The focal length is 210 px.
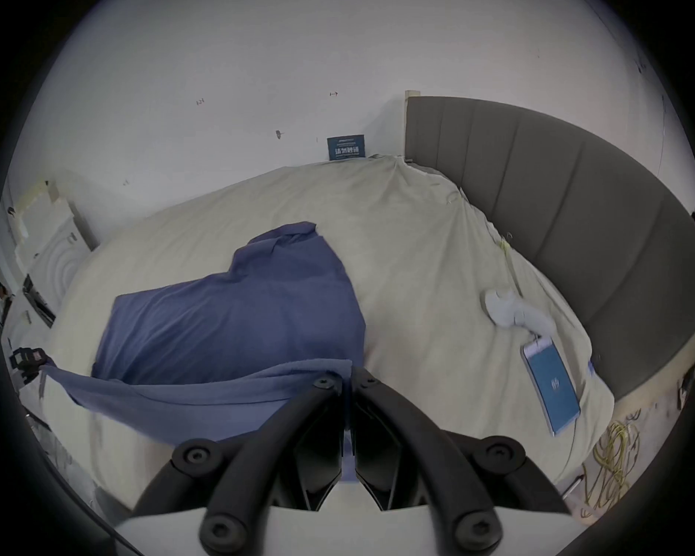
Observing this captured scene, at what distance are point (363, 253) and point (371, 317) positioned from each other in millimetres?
136

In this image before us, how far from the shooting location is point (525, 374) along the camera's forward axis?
204mm

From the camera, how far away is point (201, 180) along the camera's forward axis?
32.71 inches

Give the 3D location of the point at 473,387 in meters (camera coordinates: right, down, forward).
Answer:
(0.159, 0.139, 0.212)

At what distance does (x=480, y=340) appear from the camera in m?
0.252

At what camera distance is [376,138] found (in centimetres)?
87.0

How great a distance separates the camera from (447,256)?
1.160 feet

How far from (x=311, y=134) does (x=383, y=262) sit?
80.9 centimetres

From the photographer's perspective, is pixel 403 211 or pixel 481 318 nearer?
pixel 481 318

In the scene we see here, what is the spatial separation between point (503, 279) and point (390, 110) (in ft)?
3.021

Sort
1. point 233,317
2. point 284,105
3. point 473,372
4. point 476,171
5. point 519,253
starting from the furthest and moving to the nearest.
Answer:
point 284,105, point 476,171, point 519,253, point 233,317, point 473,372

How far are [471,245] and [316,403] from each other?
40.5cm

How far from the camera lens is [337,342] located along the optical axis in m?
0.270

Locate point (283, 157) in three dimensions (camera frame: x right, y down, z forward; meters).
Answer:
(-0.303, -0.569, 0.867)

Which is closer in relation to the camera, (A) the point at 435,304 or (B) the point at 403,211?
(A) the point at 435,304

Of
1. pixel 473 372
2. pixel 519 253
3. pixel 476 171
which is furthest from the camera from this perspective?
pixel 476 171

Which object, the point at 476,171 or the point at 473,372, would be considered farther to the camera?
the point at 476,171

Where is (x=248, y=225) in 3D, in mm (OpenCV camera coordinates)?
(-263, -140, 510)

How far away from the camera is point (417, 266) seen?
34.7 centimetres

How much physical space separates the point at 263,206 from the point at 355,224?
0.318m

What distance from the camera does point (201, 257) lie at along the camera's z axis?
434 mm

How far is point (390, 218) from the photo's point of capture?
45.4 cm

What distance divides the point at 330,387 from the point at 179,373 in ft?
1.040
